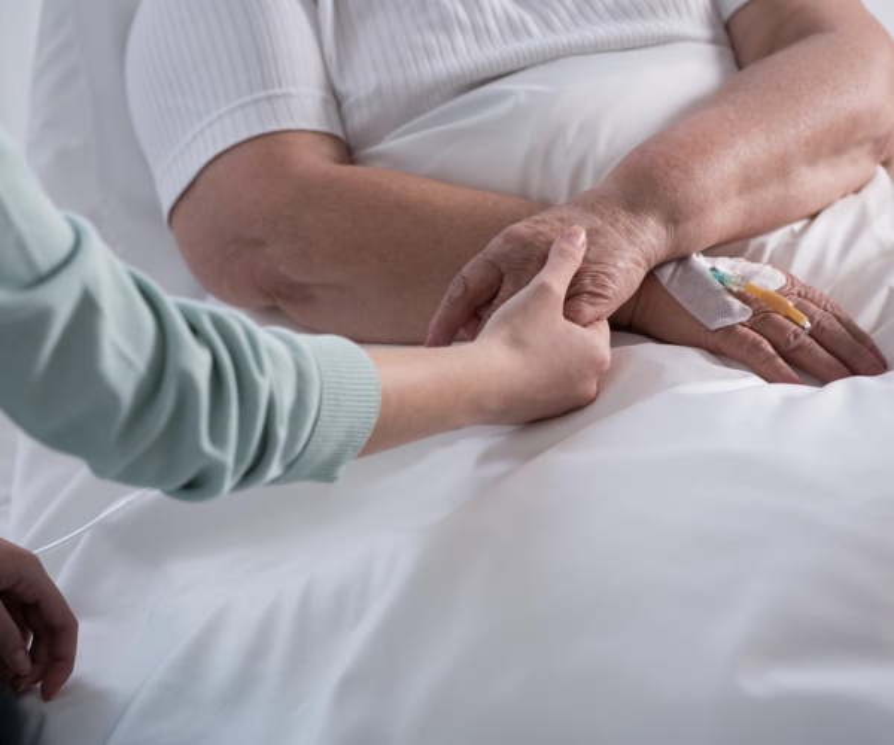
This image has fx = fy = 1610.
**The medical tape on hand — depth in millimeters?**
1022mm

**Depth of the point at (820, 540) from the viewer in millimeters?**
789mm

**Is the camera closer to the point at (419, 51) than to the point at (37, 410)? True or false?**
false

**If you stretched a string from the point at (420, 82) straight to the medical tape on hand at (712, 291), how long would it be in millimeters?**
288mm

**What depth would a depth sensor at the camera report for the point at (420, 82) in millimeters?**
1173mm

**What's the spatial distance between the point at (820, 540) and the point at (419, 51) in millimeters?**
537mm

